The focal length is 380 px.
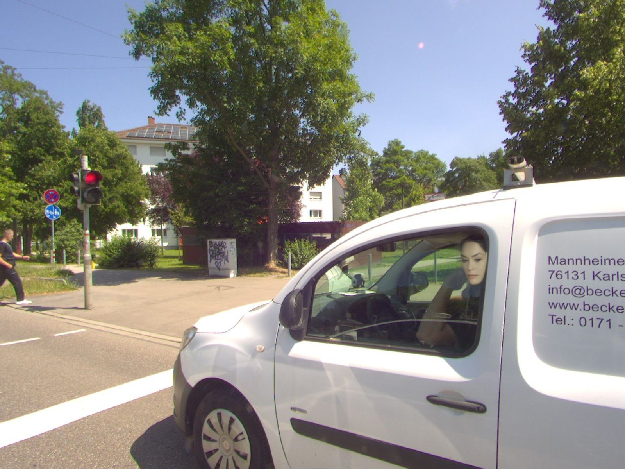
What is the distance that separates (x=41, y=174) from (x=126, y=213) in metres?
10.5

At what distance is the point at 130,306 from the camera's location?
8.82 m

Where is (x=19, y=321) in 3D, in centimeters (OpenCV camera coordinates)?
(-575, 165, 757)

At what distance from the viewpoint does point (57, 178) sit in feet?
105

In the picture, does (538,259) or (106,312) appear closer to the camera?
(538,259)

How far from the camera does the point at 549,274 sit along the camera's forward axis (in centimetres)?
148

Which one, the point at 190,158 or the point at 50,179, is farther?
the point at 50,179

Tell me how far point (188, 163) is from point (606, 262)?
55.0 feet

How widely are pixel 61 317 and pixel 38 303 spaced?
89.3 inches

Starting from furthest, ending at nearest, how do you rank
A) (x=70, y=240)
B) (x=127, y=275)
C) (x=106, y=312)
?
(x=70, y=240) → (x=127, y=275) → (x=106, y=312)

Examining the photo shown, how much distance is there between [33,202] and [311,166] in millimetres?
26723

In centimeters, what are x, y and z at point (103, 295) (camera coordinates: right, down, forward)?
(-564, 158, 1037)

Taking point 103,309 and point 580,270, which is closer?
point 580,270

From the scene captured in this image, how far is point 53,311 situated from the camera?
8610 mm

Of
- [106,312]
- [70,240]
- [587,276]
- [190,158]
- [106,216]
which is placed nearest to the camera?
[587,276]

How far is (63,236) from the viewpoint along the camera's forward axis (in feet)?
83.4

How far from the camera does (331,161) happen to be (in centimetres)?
1693

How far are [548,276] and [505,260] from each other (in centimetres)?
17

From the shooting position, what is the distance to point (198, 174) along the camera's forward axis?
15814 millimetres

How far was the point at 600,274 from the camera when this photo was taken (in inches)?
54.4

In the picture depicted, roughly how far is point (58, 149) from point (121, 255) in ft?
71.9

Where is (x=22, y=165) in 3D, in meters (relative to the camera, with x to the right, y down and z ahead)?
(-24.57, -5.62, 32.92)

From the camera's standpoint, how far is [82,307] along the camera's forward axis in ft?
29.1
